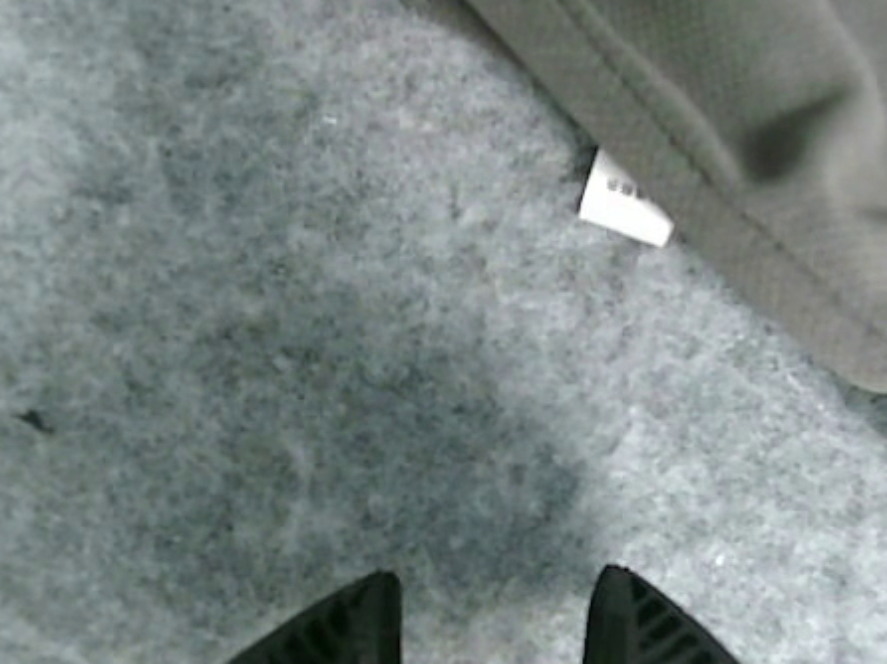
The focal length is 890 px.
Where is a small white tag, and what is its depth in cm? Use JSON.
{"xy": [625, 197], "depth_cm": 13.6}
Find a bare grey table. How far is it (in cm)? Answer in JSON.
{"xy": [160, 352], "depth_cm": 13.0}
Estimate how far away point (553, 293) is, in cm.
13.6
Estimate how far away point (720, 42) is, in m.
0.138
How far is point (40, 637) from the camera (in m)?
0.126
